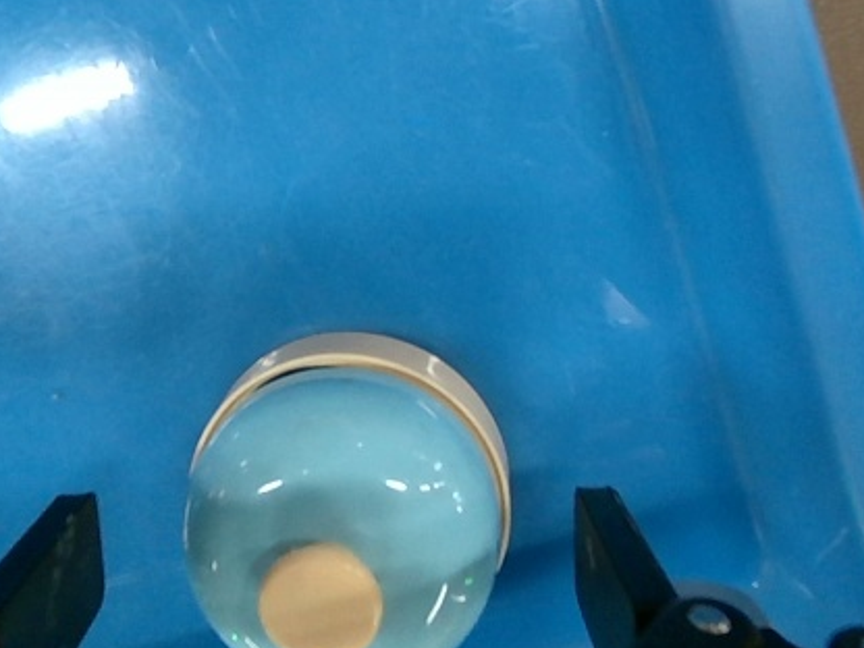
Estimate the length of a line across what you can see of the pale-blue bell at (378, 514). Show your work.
Physical span ≈ 6.0 cm
Opposite edges: (185, 514), (509, 514)
Apparent span = 509 - 185 = 324 px
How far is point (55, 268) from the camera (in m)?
0.169
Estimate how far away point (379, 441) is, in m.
0.139
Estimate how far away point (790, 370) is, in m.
0.137
